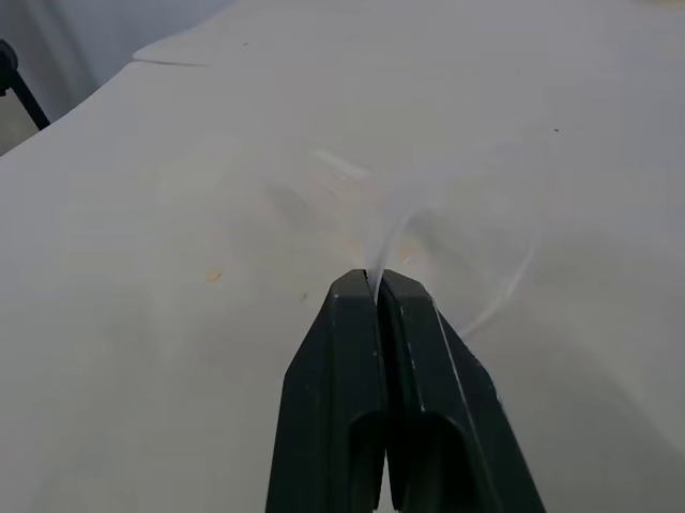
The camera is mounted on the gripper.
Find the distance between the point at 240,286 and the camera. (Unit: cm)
14.8 centimeters

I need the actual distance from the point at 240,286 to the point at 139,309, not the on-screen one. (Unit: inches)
1.4 inches

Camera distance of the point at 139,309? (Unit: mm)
147 millimeters

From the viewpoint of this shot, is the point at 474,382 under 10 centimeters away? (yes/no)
yes

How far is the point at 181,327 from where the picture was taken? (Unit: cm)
13.8 centimeters

